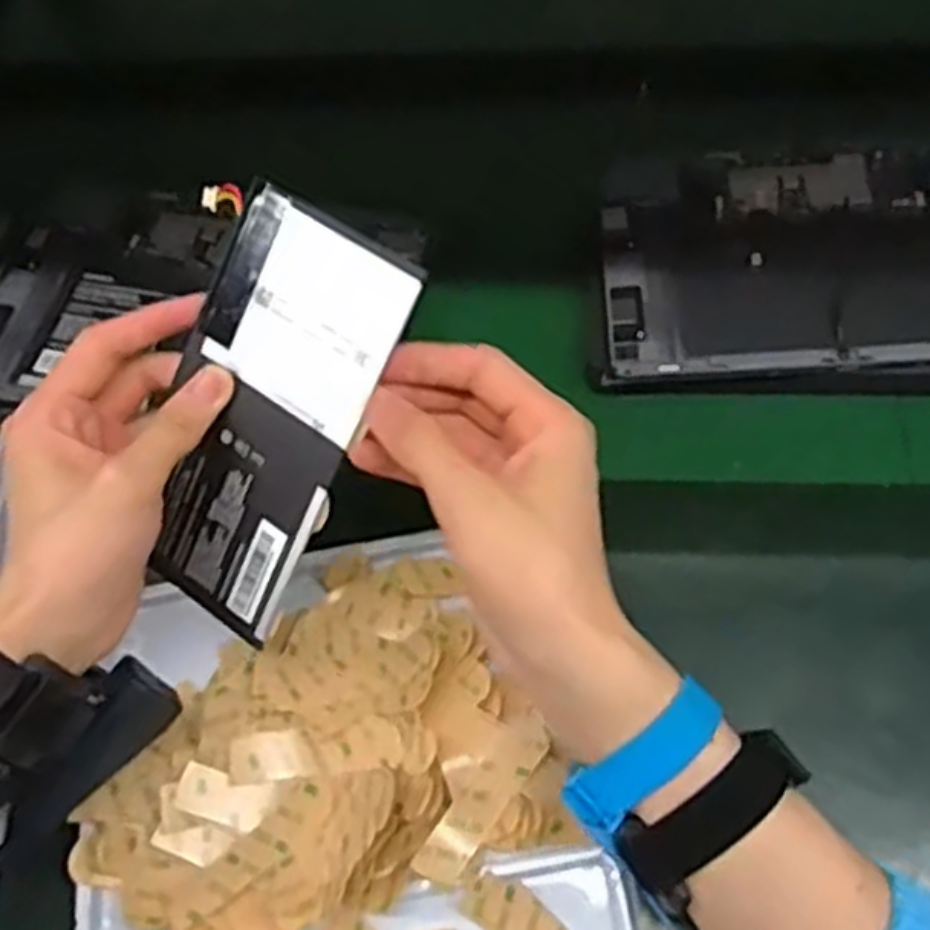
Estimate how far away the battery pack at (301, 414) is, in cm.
40.7
